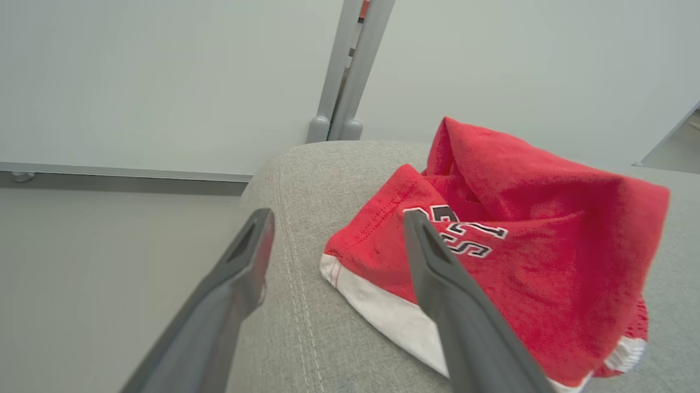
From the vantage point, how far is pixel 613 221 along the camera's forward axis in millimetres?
143

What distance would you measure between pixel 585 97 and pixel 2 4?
1.059 m

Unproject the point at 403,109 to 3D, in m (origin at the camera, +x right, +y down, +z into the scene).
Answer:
(0.108, -0.175, 0.663)

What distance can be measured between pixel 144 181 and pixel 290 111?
0.373 m

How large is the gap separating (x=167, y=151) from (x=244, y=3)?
0.302 m

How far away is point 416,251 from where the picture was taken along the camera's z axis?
0.097 meters

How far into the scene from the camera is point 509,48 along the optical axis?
0.622 metres

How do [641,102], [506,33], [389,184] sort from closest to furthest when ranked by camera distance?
[389,184] → [506,33] → [641,102]

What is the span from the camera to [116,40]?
44.3cm

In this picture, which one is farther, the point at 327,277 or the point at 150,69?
the point at 150,69

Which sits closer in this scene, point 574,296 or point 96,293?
point 574,296

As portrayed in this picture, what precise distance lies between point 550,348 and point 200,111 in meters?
0.578

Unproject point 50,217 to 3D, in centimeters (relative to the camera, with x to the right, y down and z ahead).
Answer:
(-55.3, 3.9, 55.3)

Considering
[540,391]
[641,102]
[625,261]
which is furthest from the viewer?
[641,102]

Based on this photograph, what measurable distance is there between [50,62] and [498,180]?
613mm

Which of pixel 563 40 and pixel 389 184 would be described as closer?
pixel 389 184

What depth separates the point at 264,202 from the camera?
0.310 meters

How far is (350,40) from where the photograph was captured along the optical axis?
1.789 feet

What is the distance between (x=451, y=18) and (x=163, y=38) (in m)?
0.463

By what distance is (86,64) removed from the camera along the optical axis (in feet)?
1.486

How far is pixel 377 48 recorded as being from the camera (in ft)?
1.851

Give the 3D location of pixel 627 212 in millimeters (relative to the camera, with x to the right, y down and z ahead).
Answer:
(115, 6, 140)

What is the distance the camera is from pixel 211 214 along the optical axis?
2.193ft
